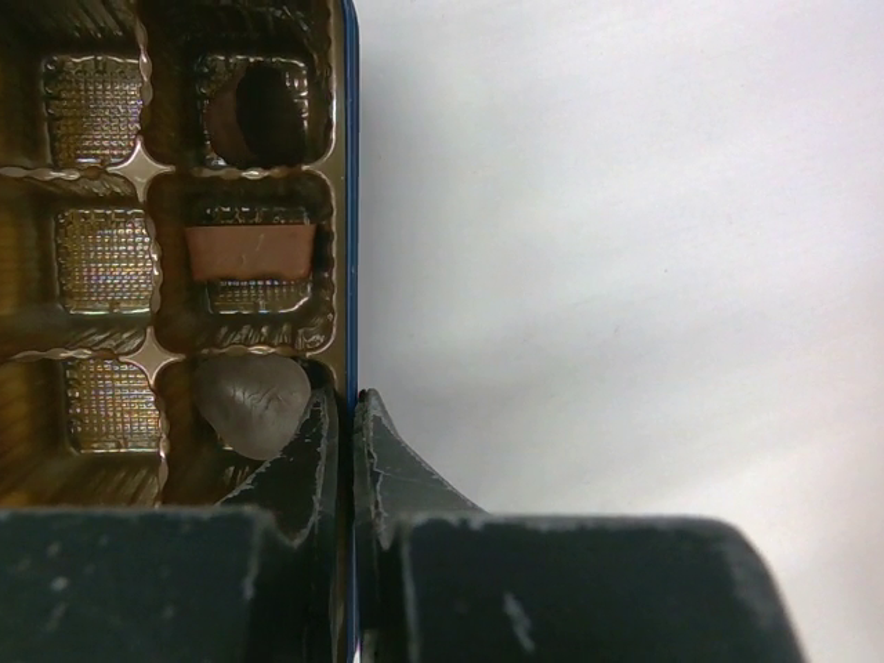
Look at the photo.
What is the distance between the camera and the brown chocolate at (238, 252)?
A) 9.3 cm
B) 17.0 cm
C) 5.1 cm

B) 17.0 cm

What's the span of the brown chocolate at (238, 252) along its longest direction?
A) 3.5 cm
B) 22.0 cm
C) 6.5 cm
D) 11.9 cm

A) 3.5 cm

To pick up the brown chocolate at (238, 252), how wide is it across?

1.5 cm

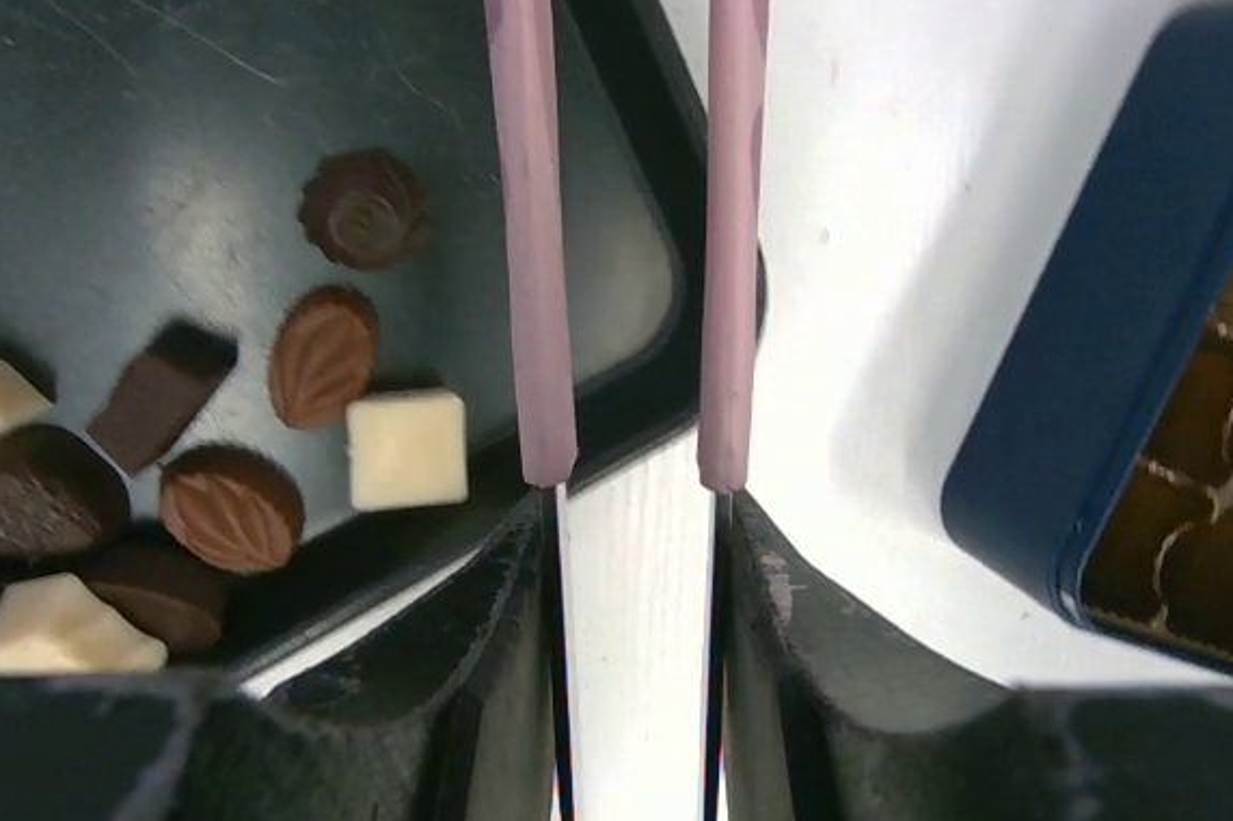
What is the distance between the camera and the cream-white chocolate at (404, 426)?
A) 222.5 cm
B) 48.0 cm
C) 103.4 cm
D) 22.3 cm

D) 22.3 cm

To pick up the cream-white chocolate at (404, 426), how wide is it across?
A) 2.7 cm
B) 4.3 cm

A) 2.7 cm

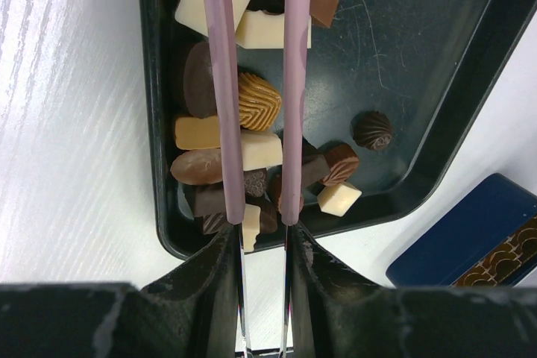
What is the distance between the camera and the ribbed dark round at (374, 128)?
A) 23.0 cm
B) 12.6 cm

A) 23.0 cm

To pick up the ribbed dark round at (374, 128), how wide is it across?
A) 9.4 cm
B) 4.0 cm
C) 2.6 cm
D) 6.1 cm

C) 2.6 cm

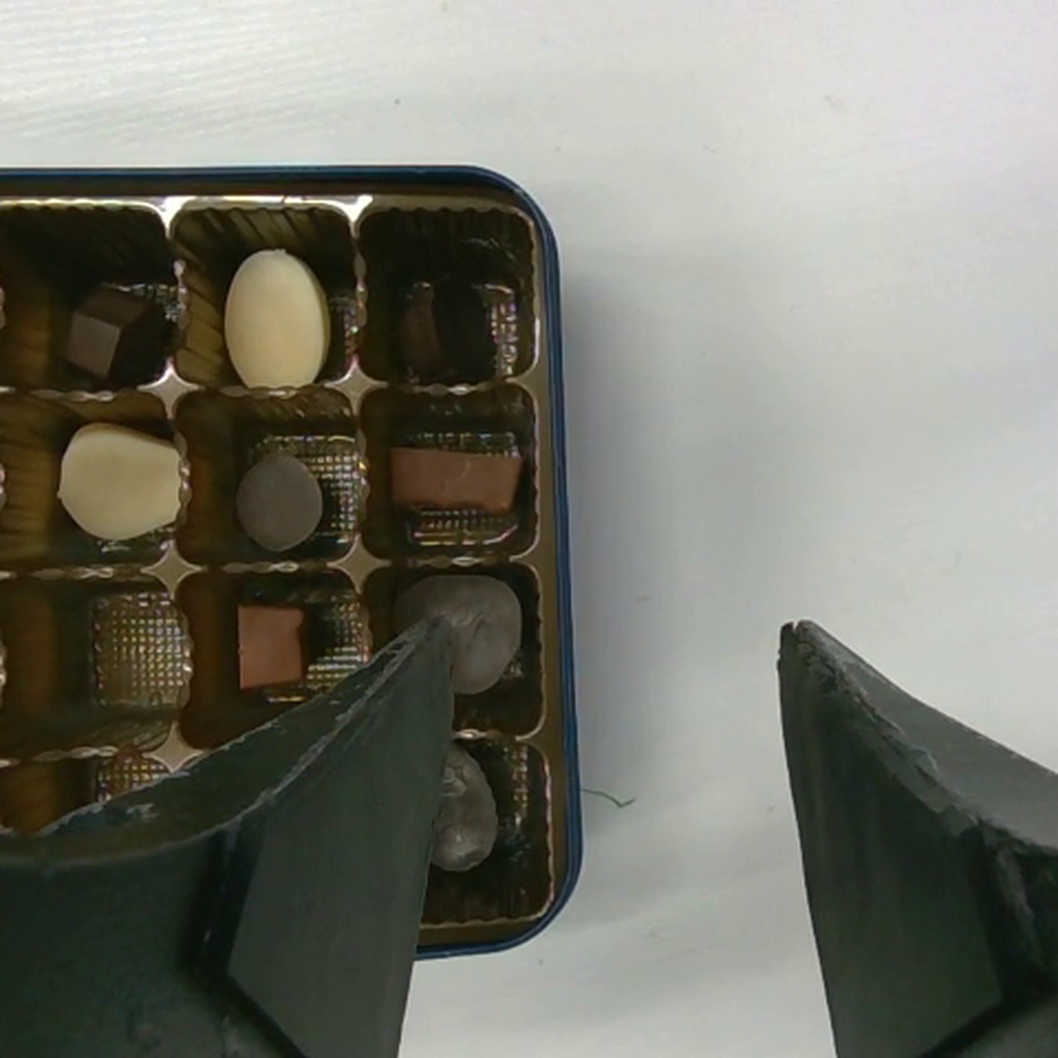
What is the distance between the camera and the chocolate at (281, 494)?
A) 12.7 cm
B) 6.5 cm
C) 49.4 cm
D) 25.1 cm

D) 25.1 cm

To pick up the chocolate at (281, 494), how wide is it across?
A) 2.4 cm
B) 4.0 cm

A) 2.4 cm

